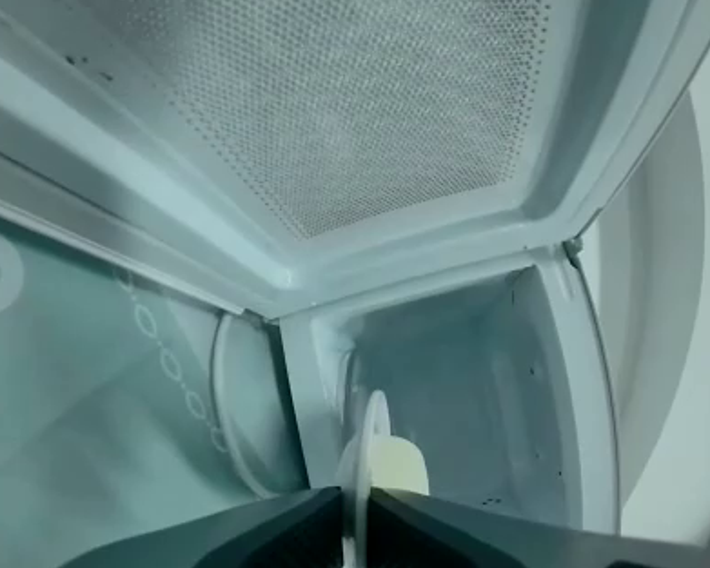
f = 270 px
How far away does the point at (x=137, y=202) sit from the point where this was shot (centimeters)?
8.7 cm
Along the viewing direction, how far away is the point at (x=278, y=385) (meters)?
0.222 m
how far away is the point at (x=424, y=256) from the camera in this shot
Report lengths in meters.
0.174 m
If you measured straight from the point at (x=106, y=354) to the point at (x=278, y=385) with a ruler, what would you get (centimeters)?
14.8 cm
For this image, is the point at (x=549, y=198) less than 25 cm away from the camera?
yes
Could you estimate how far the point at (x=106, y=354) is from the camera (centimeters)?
9.5 cm
